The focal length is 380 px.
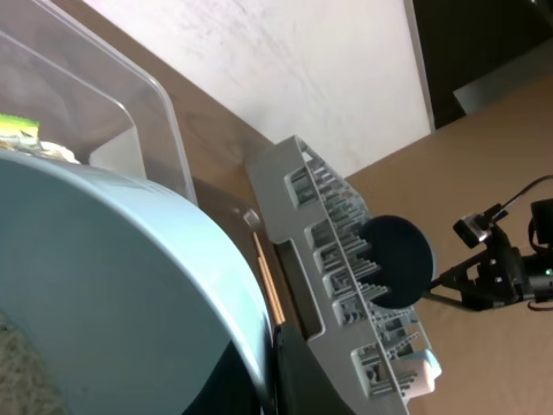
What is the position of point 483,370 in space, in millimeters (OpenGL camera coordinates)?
(544, -430, -989)

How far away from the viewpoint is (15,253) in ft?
0.380

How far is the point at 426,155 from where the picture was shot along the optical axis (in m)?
1.143

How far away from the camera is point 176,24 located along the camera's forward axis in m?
0.510

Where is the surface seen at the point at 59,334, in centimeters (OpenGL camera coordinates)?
(-7.3, -4.3, -12.3)

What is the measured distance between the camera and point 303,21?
0.585 meters

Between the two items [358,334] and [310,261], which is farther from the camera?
[310,261]

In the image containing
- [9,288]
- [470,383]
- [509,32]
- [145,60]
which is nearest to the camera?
[9,288]

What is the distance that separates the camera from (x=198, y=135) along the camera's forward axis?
551 mm

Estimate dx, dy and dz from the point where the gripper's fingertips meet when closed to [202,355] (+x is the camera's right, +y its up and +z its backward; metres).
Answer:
(-0.020, -0.013, -0.022)

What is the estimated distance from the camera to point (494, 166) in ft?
3.445

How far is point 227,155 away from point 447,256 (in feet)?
2.510

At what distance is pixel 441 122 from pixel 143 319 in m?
1.165

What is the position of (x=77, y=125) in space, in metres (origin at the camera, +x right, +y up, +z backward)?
(-0.161, 0.067, -0.297)

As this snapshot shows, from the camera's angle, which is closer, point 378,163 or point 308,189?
point 308,189

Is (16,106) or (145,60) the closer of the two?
(16,106)

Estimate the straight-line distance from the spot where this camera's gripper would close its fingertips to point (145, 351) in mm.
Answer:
50

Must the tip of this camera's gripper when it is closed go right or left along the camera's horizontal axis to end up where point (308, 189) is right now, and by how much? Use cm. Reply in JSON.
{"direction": "right", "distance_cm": 5.4}

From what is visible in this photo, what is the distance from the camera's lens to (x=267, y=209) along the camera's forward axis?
2.031 ft

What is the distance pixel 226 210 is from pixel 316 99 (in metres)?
0.393

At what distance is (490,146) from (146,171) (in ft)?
3.493

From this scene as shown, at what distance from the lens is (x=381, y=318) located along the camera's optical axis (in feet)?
2.912

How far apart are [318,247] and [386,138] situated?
0.626 metres

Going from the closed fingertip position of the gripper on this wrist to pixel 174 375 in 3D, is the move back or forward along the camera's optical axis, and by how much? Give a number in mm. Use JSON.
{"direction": "forward", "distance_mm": 26}

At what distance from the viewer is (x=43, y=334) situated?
123 mm

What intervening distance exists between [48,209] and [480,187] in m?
1.147

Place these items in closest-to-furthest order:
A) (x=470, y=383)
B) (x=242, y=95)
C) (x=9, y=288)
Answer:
(x=9, y=288) < (x=242, y=95) < (x=470, y=383)
